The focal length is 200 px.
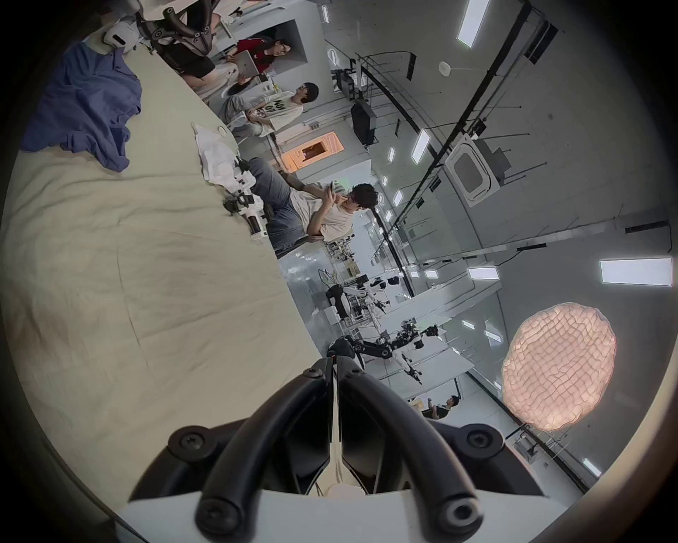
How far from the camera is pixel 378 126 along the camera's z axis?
593.3 cm

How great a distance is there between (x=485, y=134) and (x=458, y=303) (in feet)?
15.92

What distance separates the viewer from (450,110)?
3325 mm

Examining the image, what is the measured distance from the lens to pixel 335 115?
5996mm

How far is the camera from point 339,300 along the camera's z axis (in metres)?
3.97

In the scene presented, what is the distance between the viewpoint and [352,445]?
0.240 ft

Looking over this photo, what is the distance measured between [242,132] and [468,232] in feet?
21.75

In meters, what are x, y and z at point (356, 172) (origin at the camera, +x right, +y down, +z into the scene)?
(0.662, -3.769, 7.028)

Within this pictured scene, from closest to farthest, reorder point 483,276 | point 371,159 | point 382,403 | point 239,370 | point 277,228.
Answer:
point 382,403, point 239,370, point 277,228, point 483,276, point 371,159

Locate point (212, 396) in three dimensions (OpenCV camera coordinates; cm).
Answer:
(-24.4, 23.9, 28.8)

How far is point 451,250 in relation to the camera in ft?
21.59

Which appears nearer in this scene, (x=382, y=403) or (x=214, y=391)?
(x=382, y=403)

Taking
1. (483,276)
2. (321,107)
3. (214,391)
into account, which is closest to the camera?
(214,391)

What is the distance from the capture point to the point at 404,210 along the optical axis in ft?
24.04

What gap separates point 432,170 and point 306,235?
448.2 cm

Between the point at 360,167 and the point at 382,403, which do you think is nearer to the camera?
the point at 382,403

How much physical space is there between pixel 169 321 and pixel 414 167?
760.9 centimetres

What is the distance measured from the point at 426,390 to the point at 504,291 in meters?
5.01

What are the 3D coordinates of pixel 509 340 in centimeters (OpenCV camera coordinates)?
(600.8, 240.4, 514.1)

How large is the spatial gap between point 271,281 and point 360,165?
7068mm

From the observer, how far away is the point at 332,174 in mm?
6621

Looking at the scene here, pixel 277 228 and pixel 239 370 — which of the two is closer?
pixel 239 370

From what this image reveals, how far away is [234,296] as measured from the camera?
0.52m
